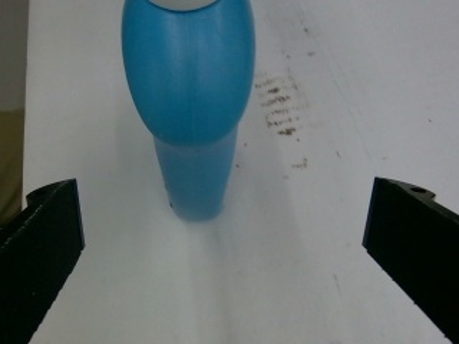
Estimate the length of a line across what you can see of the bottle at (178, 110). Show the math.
True size ≈ 4.0 cm
Opposite edges: (138, 110), (244, 110)
Apparent size = 244 − 138 = 106 px
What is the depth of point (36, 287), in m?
0.071
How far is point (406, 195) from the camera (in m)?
0.080
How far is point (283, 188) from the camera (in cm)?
26.1
